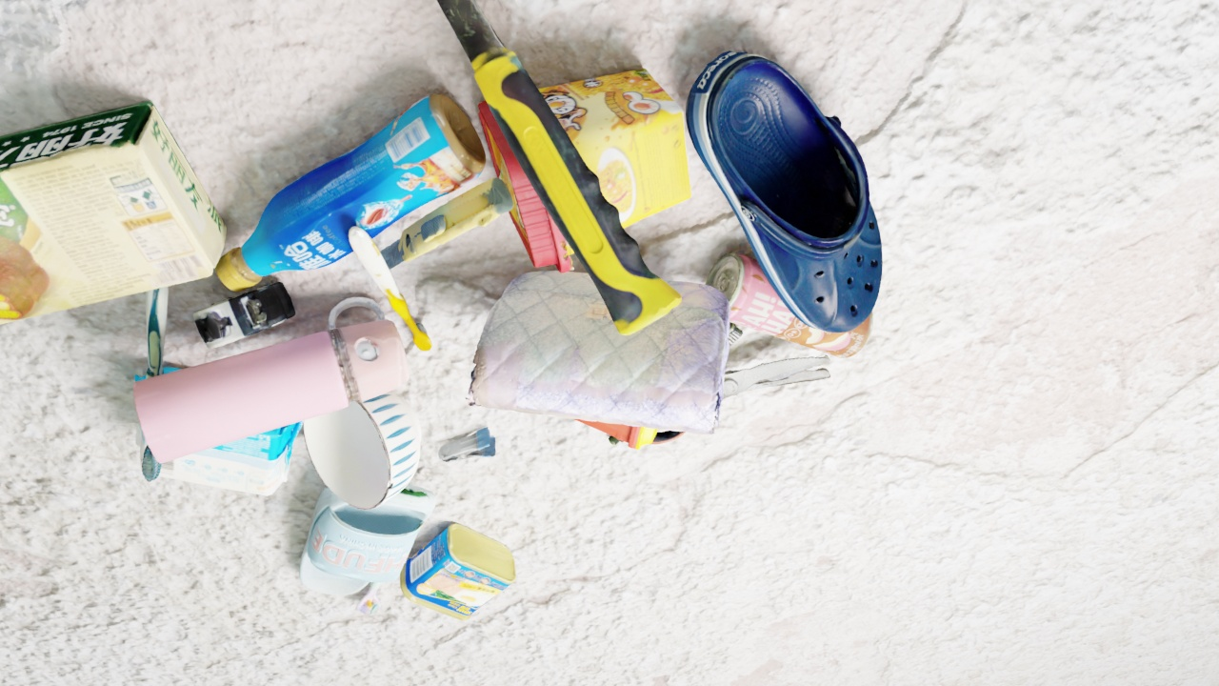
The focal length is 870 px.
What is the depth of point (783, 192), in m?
0.606
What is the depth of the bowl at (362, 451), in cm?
78.4
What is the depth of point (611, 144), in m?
0.557
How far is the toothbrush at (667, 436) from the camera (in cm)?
84.6
